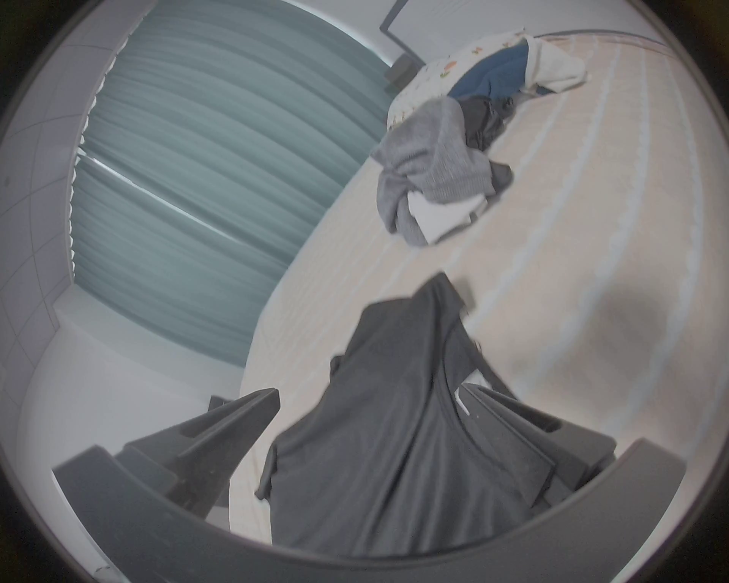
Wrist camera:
Q1. What is the distance between the camera and the point at 303,143 (millimetres)? Roughly is fine.
A1. Somewhere near 1083 millimetres.

Q2. I want to know how far the point at 303,143 is from the point at 296,298. Use millimetres. Roughly is fine.
A2. Straight line: 1072 millimetres.

Q3. What's the straight distance from the point at 443,189 over to the point at 281,235 (millimetres)? Roughly is fine.
A3. I get 1444 millimetres.

Q4. Tell me by how much the point at 281,235 is farther from the camera than the point at 371,223. Use millimetres. Roughly is fine.
A4. Roughly 931 millimetres farther from the camera.

Q5. Compare the depth of the point at 443,189 and the point at 277,419. Which is farther?
A5. The point at 277,419 is the farther one.

Q6. How far back from the lens is the point at 296,298 (millimetres)? Roughly is fine.
A6. 742 millimetres, roughly.

Q7. What is the direct line distance between the point at 259,217 and the point at 371,223 (millimetres)? Roughly is fine.
A7. Close to 1194 millimetres.

